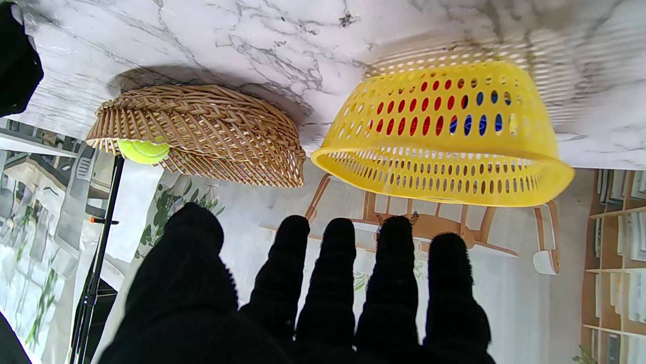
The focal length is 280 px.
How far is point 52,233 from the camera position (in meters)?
1.544

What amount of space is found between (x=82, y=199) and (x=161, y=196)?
2.244 ft

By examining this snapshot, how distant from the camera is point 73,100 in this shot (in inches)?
16.52

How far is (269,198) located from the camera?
84.7cm

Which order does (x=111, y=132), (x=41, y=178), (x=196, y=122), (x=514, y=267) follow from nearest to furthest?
1. (x=196, y=122)
2. (x=111, y=132)
3. (x=514, y=267)
4. (x=41, y=178)

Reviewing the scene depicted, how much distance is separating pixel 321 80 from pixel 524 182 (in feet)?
0.628

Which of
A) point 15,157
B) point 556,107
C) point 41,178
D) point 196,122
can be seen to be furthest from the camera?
point 15,157

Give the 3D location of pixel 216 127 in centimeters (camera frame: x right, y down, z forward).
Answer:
(-9.6, -6.3, 26.2)

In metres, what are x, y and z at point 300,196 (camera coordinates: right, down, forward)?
(-0.050, 0.009, 0.808)

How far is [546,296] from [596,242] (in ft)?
0.525

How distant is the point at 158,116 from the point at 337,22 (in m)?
0.195

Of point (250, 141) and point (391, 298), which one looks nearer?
point (391, 298)

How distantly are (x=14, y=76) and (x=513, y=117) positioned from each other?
0.335m

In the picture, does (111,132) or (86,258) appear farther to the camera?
(86,258)

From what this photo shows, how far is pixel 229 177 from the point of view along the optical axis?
0.488 metres

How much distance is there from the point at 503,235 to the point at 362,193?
1.098 feet

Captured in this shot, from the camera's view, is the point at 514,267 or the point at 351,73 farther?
the point at 514,267

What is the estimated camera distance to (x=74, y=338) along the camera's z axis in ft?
3.865

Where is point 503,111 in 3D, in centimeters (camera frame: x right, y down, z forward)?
(9.8, -4.2, 14.3)

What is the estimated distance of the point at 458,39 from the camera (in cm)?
15.8

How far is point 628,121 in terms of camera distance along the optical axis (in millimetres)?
202

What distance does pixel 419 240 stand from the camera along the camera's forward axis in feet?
2.073

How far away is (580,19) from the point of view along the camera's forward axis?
129 millimetres
